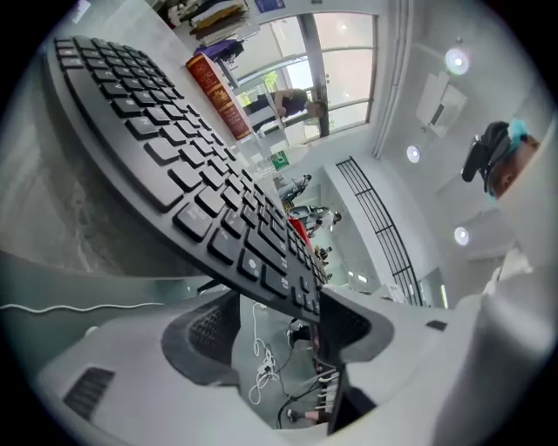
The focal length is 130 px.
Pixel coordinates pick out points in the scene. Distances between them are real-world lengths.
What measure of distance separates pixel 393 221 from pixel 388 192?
1016mm

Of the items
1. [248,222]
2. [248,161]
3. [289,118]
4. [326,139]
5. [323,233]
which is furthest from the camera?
[323,233]

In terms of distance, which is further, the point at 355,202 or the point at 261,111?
the point at 355,202

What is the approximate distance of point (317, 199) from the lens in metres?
5.28

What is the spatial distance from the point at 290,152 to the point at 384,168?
524.2cm

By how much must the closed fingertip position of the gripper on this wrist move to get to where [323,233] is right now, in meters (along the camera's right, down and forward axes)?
(1.664, 0.351, 4.899)

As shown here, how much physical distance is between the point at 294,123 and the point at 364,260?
4.58 m

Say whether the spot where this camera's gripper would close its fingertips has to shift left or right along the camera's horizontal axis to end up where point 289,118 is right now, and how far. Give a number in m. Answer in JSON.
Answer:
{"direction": "right", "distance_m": 0.247}

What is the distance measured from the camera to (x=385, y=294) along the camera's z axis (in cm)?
16.2

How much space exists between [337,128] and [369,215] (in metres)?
2.98

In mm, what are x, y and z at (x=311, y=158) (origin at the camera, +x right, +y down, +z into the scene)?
(1004, -2115, 3905)

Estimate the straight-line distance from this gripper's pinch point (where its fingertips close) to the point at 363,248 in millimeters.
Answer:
4311

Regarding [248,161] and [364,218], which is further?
[364,218]

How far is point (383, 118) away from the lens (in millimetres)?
2767

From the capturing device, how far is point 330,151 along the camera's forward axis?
12.575ft

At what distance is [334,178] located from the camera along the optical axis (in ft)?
13.79

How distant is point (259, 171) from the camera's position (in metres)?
0.45

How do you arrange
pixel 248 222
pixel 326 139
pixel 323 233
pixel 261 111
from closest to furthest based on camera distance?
pixel 248 222
pixel 261 111
pixel 326 139
pixel 323 233

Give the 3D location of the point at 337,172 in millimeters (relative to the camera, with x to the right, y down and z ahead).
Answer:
(2018, -1822, 4231)

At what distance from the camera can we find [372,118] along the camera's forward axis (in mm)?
3090

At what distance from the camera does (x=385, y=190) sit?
358.2 centimetres

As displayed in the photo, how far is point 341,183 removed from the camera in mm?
4104

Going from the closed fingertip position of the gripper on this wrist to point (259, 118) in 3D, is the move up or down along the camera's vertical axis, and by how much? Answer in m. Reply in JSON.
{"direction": "up", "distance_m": 1.057}

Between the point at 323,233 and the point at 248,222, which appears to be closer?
the point at 248,222

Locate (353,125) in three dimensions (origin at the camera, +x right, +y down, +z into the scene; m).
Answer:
(2.410, -3.239, 3.408)

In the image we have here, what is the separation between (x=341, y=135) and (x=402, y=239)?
370.1 centimetres

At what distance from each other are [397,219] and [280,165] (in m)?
4.57
